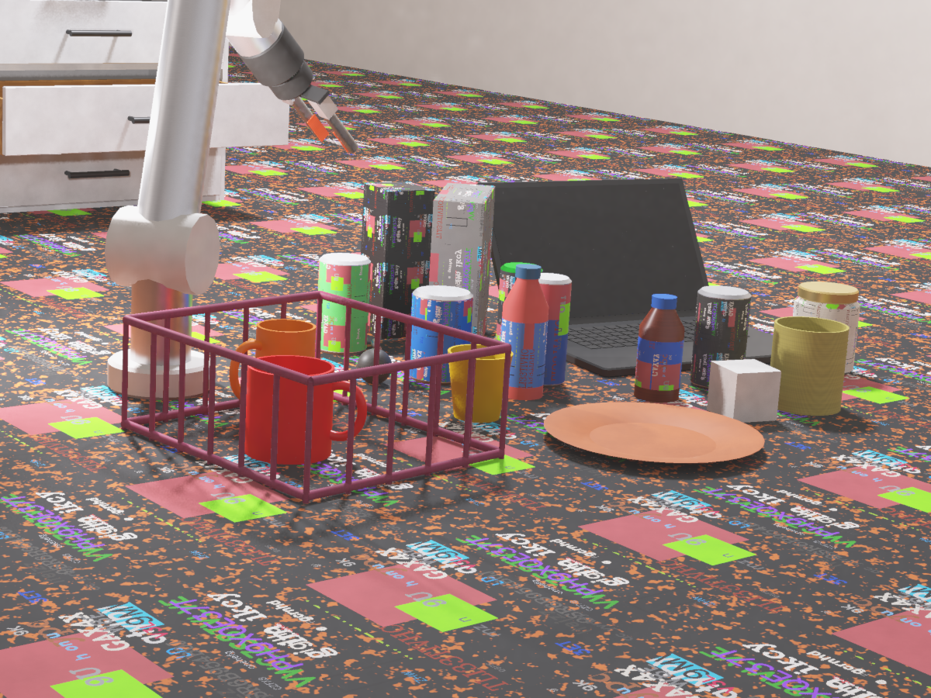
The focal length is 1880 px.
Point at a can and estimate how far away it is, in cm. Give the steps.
Position in the image: (718, 329)
Endpoints: (693, 335), (747, 340)
Span in pixels = √((747 - 693)² + (340 - 335)²) = 54 px
True span ≈ 6.6 cm
Distance = focal length · true span / span in pixels = 1880 · 6.6 / 54 = 229.8 cm
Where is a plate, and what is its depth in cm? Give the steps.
Position in the image: (654, 432)
Endpoints: (543, 424), (764, 440)
Span in pixels = √((764 - 543)² + (440 - 424)²) = 222 px
True span ≈ 24.3 cm
Distance = focal length · true span / span in pixels = 1880 · 24.3 / 222 = 205.8 cm
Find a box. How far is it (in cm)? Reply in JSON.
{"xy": [464, 243], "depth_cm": 240.2}
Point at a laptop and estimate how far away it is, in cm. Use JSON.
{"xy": [609, 260], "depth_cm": 266.6}
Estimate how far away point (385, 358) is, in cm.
224.9
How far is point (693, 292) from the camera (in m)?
2.718
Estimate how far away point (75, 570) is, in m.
1.589
